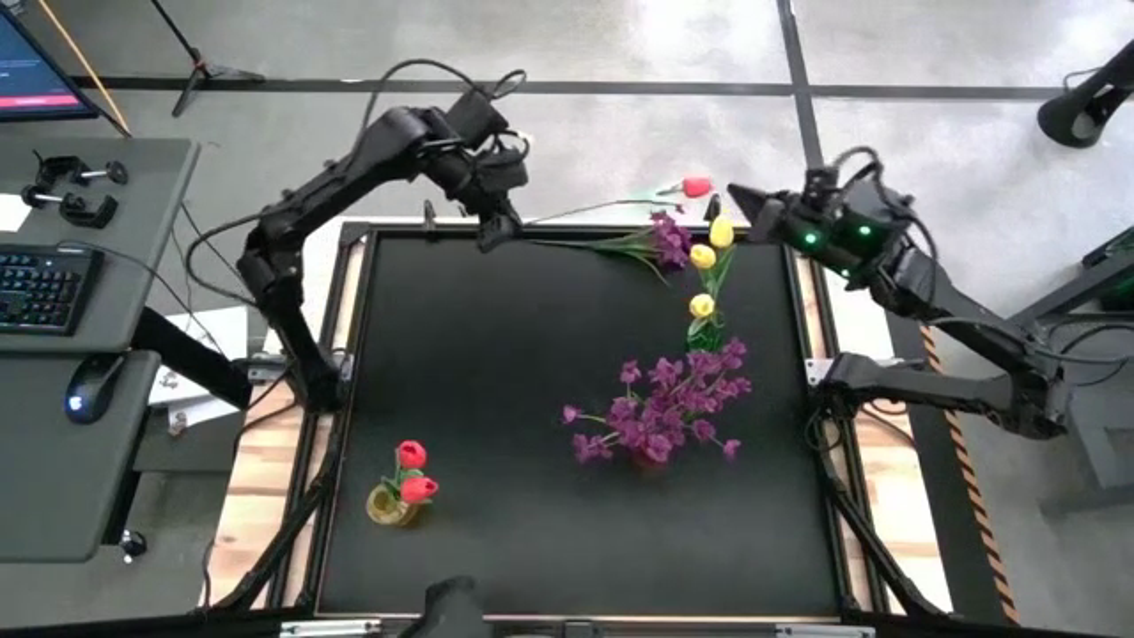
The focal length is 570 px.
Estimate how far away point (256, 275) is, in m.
0.70
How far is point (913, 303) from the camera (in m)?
0.68
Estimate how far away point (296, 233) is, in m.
0.66
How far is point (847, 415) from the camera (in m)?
0.94
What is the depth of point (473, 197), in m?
0.80
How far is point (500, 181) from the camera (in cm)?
78.8
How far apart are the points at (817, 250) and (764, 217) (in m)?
0.10
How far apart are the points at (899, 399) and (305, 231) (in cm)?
87.2
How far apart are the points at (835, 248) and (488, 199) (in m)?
0.47
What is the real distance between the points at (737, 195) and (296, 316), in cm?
63.2
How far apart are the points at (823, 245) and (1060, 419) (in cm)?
35.6
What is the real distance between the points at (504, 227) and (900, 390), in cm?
63.3
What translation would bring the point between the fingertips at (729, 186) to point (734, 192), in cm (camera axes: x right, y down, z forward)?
0.4, 1.0, -1.0
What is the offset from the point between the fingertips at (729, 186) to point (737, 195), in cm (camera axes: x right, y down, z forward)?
0.8, 1.6, -1.4
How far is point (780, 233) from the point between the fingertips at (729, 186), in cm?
10.3
